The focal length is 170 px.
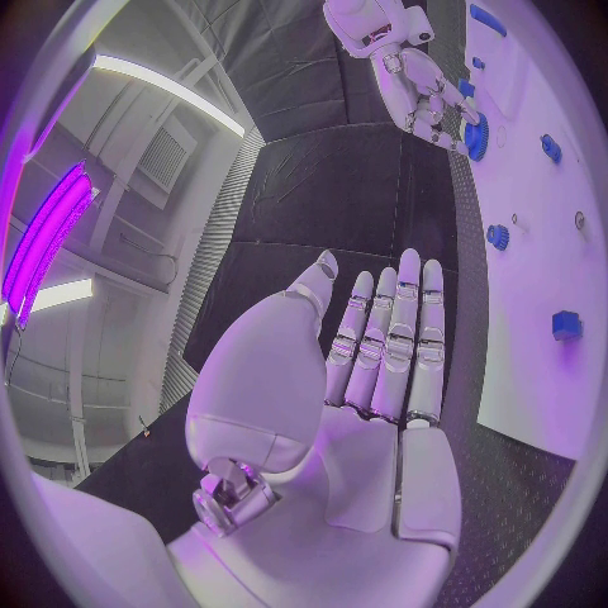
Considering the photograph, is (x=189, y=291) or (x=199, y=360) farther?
(x=189, y=291)

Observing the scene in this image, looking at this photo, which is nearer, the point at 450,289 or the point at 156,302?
the point at 450,289

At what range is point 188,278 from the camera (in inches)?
57.04

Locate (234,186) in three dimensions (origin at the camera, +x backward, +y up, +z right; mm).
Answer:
(-1327, 830, -643)

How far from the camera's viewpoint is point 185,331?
1.282 meters

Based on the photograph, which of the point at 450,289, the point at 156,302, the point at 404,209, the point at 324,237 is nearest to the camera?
the point at 450,289

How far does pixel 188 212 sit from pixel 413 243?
2.153m

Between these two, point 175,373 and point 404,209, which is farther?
point 175,373

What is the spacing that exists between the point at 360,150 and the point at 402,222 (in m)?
0.441

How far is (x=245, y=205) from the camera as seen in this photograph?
1174 mm

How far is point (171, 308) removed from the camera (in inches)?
58.08

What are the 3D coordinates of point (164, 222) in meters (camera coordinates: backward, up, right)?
(-1.596, 0.791, -1.757)

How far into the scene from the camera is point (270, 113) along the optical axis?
0.919 m

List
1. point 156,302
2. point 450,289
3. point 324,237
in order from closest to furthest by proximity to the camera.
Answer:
point 450,289 → point 324,237 → point 156,302

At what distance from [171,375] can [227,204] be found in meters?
1.362

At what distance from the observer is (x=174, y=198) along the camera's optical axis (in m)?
1.585

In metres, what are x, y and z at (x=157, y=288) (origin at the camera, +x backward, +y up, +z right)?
(-1.497, 0.129, -1.672)

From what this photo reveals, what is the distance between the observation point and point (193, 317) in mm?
1266

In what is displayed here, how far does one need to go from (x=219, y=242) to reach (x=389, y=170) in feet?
4.210

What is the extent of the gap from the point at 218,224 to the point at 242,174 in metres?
0.422

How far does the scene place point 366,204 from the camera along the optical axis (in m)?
0.723

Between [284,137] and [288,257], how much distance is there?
0.848 m

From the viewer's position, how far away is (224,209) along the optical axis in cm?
134.5
